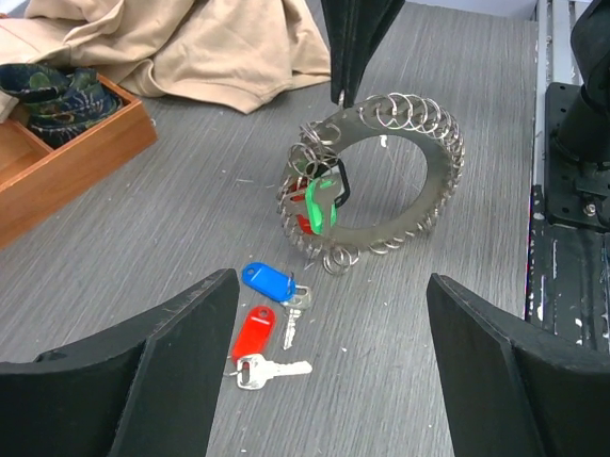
Q: How far must I translate sideways so my jaws align with the blue-capped key near <276, 286> in millimetres? A rough figure will do.
A: Left by 47 millimeters
Q: Tool tip moves 100 millimeters along its heading. Still short of the red-capped key near <259, 321> afterwards?
A: No
Q: Right or left: which way to slide the gripper toward the red-capped key near <259, 321>?
A: Left
